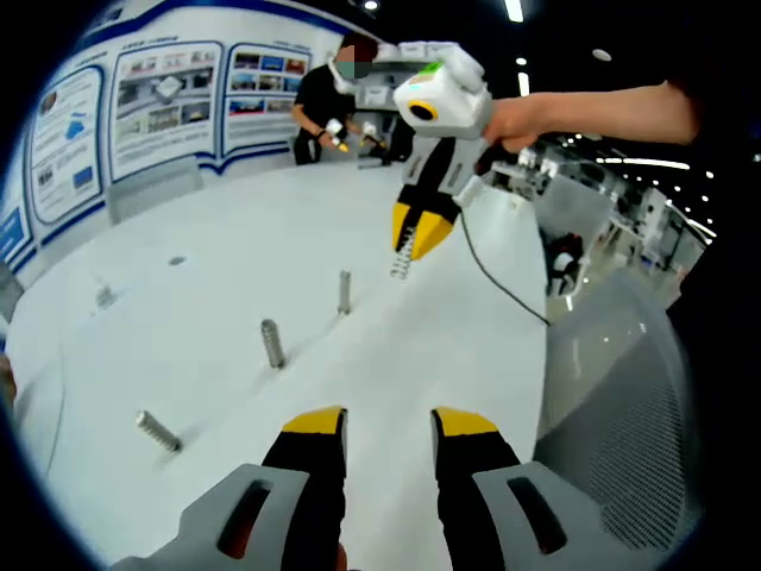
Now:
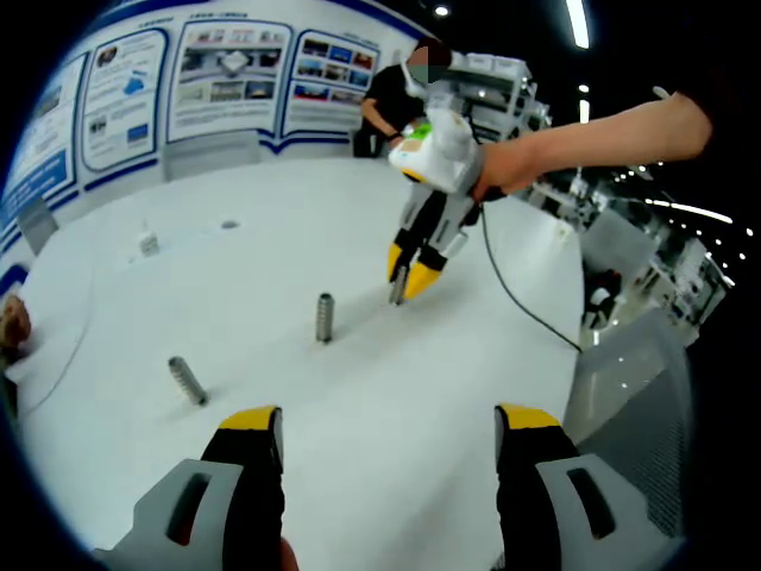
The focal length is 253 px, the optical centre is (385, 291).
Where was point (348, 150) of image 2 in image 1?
[290, 159]
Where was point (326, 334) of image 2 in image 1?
[278, 360]
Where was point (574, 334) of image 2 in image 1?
[542, 307]
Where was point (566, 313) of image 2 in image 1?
[531, 285]
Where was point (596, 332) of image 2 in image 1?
[567, 296]
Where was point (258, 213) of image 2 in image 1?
[203, 243]
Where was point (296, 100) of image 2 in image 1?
[233, 117]
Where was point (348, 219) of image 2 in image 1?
[292, 232]
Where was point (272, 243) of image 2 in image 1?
[219, 272]
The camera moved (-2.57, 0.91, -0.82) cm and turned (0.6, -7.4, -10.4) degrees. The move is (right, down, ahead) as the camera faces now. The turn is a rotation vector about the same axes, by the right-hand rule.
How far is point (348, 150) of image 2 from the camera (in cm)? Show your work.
Match in image 1: (290, 159)
Lens distortion: too large to triangulate
Estimated depth ≈ 239.1 cm
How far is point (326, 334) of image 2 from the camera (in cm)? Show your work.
Match in image 1: (278, 360)
Lens distortion: too large to triangulate
Estimated depth ≈ 24.4 cm
